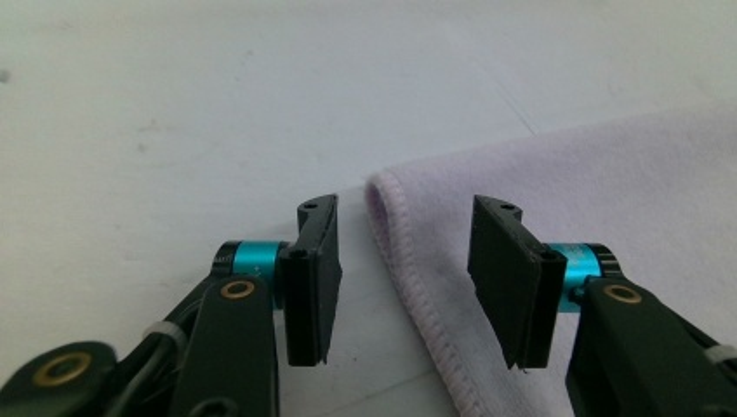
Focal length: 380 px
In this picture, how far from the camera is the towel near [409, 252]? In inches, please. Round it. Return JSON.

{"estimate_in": 4}

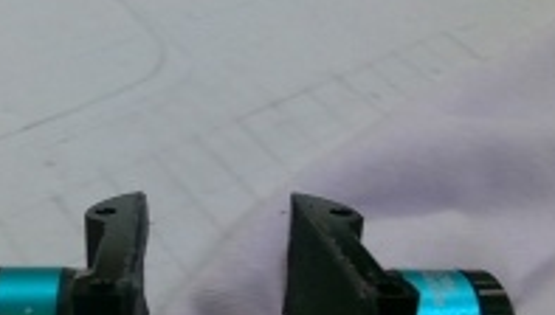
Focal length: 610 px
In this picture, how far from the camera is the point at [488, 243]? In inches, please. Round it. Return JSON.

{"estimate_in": 9}

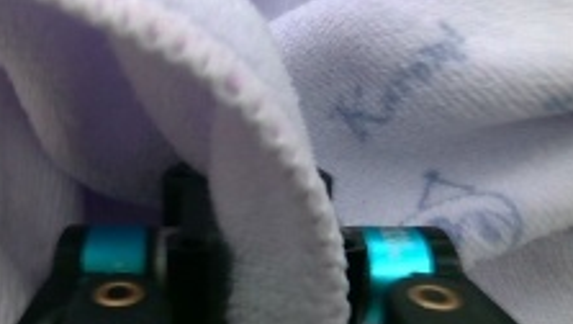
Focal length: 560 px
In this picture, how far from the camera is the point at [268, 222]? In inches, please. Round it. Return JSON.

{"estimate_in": 3}

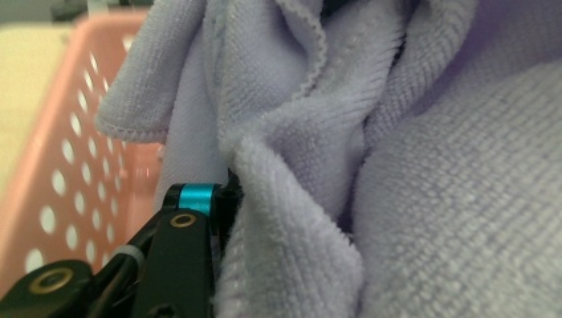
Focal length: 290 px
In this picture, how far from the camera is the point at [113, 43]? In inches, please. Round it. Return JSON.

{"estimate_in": 6}

